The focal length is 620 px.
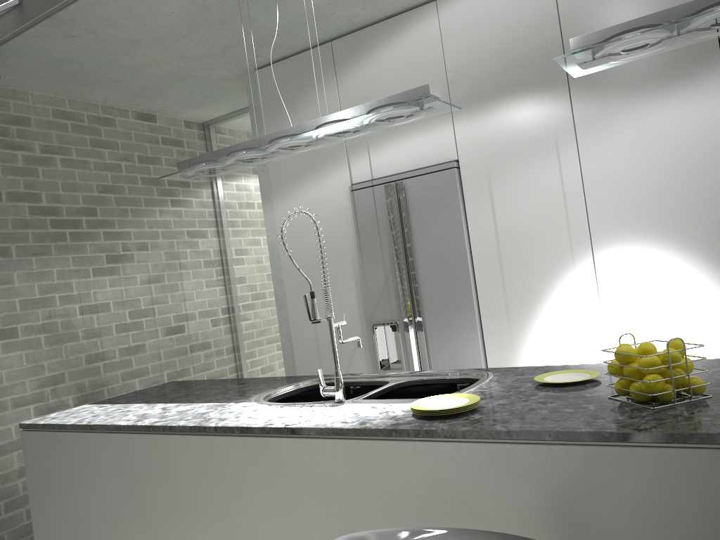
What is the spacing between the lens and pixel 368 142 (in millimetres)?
3976

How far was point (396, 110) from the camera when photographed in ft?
7.84

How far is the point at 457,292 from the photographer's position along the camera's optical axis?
367 centimetres

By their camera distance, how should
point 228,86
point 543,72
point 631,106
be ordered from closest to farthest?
point 631,106
point 543,72
point 228,86

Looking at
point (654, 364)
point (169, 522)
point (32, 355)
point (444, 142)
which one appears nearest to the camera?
point (654, 364)

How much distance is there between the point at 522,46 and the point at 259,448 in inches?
101

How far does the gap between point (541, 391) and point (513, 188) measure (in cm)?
173

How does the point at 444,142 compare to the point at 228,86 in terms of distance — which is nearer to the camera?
the point at 444,142

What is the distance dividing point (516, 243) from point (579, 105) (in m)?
0.80

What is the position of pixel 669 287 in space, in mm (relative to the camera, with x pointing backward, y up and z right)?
(-3113, -90, 1546)

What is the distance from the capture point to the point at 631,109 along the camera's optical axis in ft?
10.3

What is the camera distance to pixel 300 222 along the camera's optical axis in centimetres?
430

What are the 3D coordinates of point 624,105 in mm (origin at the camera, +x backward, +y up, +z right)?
(-3170, 838, 1342)

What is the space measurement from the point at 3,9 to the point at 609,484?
3519 mm

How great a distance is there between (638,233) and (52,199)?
373 centimetres

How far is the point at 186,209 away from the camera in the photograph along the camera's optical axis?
17.5 feet

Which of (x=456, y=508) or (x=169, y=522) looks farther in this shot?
(x=169, y=522)

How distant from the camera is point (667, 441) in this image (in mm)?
1418

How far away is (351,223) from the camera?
4.08 meters

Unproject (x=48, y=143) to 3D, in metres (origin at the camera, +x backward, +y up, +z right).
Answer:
(-4.33, 0.88, -2.17)

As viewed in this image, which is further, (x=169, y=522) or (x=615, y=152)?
(x=615, y=152)

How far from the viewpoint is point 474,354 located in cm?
364

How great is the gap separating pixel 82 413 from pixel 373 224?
1.98 m
